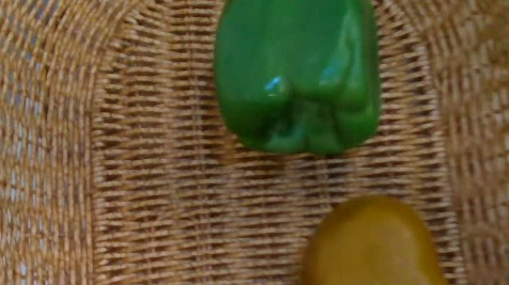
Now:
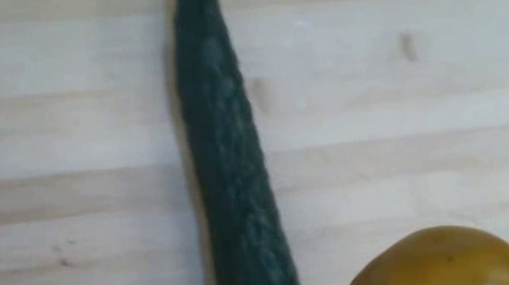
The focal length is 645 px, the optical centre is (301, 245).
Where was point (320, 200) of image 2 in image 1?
out of view
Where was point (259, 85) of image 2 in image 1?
out of view
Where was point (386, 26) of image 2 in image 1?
out of view
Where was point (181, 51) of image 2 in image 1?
out of view
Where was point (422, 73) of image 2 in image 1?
out of view
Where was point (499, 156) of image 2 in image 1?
out of view
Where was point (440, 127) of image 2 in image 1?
out of view
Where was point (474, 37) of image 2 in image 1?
out of view
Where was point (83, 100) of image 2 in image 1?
out of view
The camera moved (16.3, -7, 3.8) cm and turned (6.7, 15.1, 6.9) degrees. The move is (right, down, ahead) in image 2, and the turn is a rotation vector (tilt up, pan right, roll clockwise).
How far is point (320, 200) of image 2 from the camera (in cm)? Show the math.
Same point in image 1: out of view, so can't triangulate
Depth: about 34.9 cm
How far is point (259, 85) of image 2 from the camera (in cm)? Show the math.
Same point in image 1: out of view, so can't triangulate
Depth: about 36.9 cm
